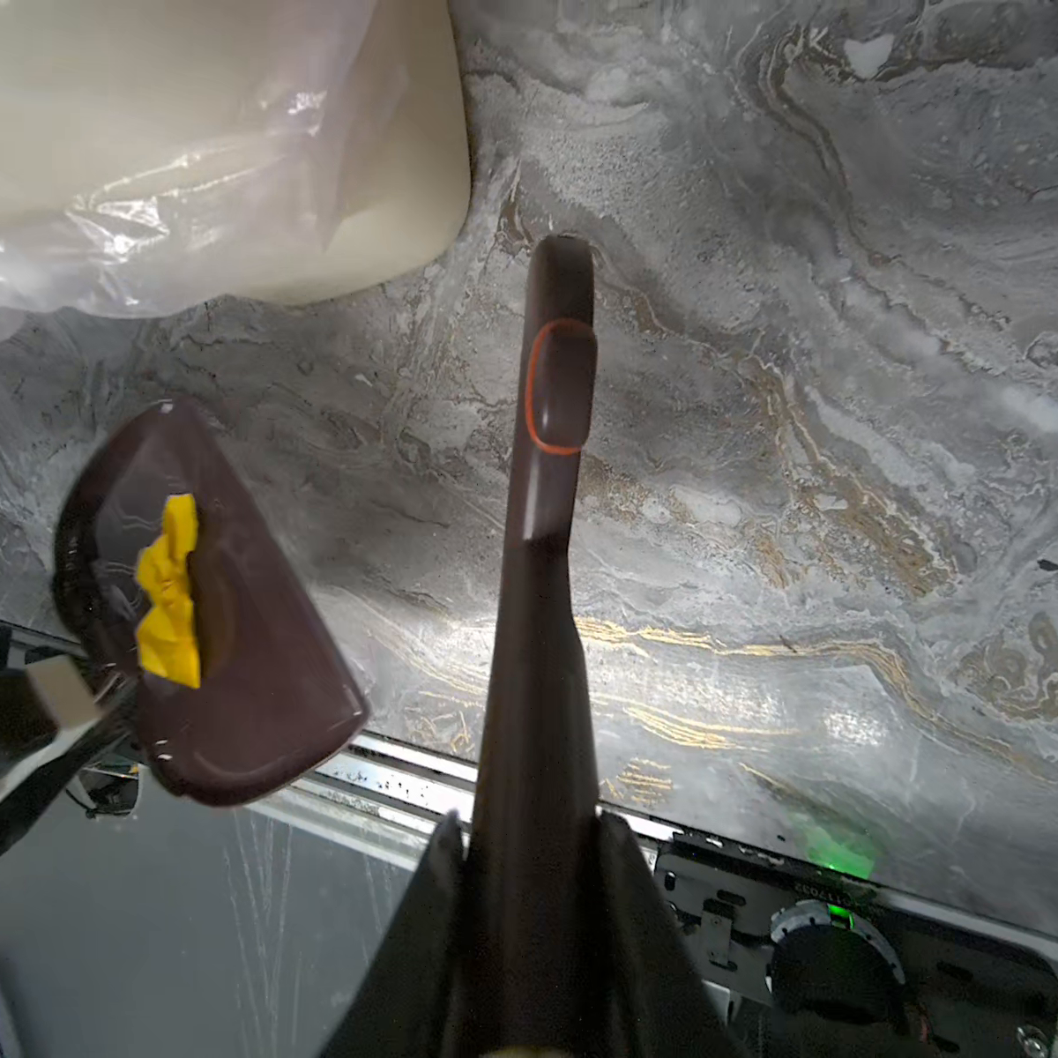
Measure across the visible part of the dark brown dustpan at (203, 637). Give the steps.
Actual size ~ 16.6 cm
Edge pixels: (95, 456), (289, 781)
Size in the image = sqrt((289 - 95)**2 + (781 - 456)**2) = 378 px
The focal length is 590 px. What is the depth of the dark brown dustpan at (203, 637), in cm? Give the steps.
Depth = focal length * actual size / size in the image = 590 * 16.6 / 378 = 25.9 cm
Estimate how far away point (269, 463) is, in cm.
45.2
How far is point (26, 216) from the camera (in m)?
0.194
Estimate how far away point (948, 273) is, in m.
0.284
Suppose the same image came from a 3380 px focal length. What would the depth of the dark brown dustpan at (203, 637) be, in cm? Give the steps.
Depth = focal length * actual size / size in the image = 3380 * 16.6 / 378 = 148.4 cm
